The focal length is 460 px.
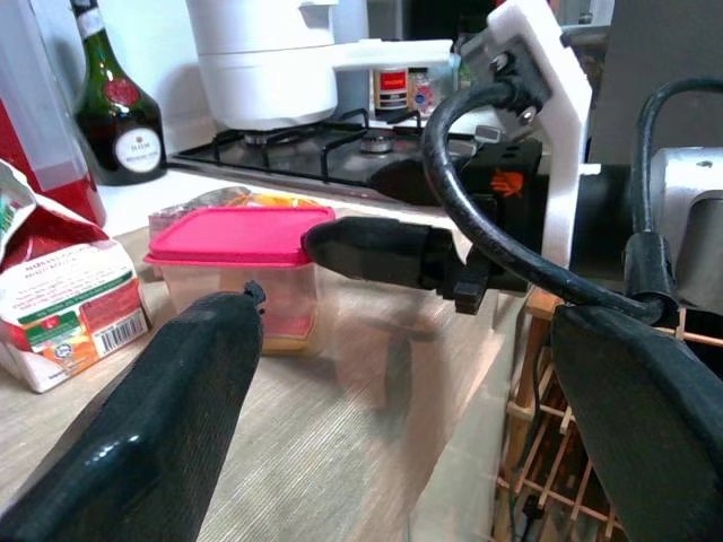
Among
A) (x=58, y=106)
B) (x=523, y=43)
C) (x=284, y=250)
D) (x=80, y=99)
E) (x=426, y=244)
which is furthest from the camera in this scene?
(x=80, y=99)

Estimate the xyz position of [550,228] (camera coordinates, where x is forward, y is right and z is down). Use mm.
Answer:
(159, 64, -17)

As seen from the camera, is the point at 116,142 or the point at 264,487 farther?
the point at 116,142

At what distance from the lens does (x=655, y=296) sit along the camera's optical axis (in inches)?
4.27

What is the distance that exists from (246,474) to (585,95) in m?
0.186

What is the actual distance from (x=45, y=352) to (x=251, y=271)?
11.5 centimetres

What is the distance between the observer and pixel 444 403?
9.10 inches

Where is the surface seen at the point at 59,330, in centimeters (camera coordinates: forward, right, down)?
(23.4, -15.8, 2.7)

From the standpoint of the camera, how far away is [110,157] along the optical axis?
0.554 metres

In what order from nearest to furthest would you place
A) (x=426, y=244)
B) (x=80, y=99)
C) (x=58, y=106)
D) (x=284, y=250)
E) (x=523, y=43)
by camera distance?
(x=523, y=43) < (x=426, y=244) < (x=284, y=250) < (x=58, y=106) < (x=80, y=99)

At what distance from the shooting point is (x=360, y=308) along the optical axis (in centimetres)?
28.8

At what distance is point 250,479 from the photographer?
183 millimetres

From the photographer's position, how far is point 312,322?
0.806ft

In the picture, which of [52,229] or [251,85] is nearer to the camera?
[52,229]

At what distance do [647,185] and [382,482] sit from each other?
15.0 cm

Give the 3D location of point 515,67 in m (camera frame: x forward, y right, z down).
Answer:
(0.139, 0.046, -0.064)

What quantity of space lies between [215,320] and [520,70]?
0.121 metres

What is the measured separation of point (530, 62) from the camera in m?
0.141

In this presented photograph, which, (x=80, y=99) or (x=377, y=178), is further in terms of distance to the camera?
(x=80, y=99)

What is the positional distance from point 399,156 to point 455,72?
0.389 m

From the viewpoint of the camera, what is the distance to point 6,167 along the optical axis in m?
0.208

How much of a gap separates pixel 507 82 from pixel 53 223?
22.1 centimetres

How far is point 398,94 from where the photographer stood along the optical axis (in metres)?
0.817
